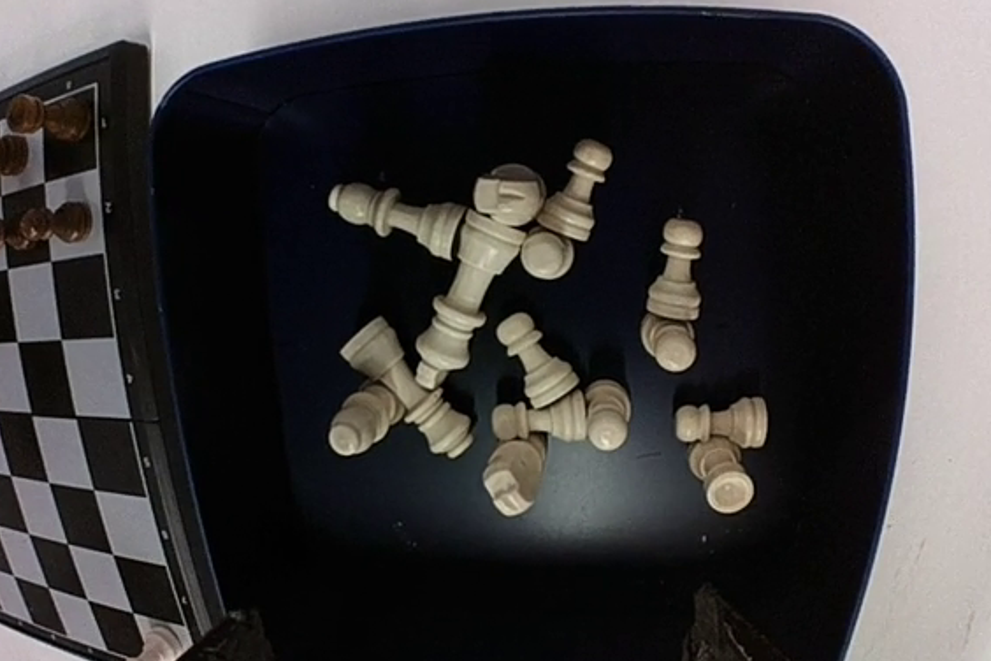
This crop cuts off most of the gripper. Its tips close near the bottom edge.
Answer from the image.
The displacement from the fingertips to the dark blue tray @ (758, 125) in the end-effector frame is 86 mm to the right, 74 mm up and 110 mm forward.
